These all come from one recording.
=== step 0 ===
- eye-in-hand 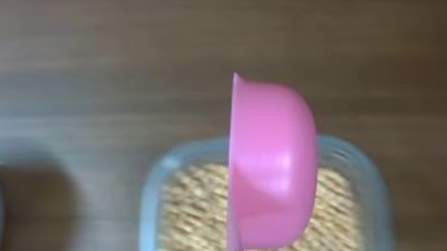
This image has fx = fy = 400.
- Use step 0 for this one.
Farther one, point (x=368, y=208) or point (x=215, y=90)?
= point (x=215, y=90)
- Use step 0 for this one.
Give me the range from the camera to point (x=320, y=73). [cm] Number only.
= 36.7
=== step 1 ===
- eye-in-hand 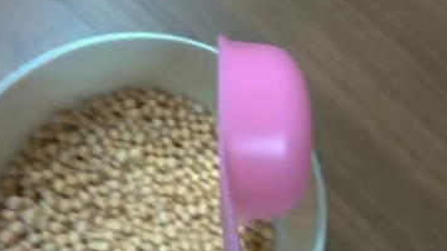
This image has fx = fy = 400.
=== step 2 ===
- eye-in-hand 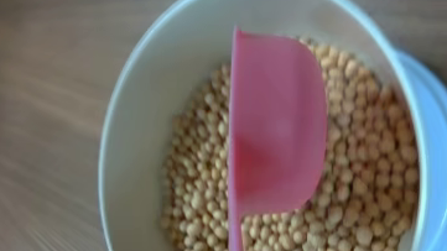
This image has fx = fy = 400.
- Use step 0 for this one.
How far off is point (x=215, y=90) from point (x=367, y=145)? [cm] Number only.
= 14.6
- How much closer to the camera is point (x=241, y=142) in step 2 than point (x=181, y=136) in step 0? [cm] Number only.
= 25.8
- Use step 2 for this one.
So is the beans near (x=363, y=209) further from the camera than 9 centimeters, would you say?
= yes
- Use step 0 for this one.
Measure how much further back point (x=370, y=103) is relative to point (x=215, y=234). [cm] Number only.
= 7.2
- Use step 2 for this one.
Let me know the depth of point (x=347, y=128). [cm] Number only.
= 18.4
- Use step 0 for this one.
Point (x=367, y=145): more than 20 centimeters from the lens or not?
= yes
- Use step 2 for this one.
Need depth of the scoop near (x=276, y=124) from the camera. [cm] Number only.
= 11.6
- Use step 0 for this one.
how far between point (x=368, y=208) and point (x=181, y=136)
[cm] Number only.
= 18.0
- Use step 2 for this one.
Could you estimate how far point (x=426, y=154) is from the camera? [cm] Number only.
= 12.1
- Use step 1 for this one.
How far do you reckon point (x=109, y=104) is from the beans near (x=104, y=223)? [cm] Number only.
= 6.6
